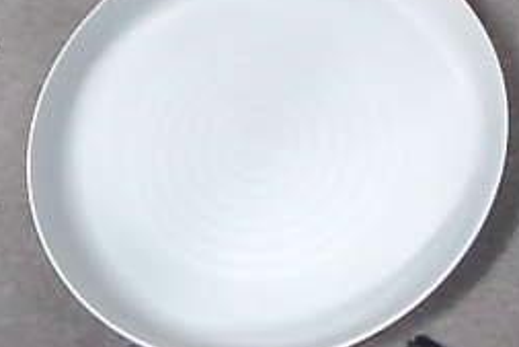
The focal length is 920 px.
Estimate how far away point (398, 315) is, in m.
0.31
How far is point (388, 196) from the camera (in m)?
0.34
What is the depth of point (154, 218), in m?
0.37
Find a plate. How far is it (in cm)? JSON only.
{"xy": [267, 140], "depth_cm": 36.6}
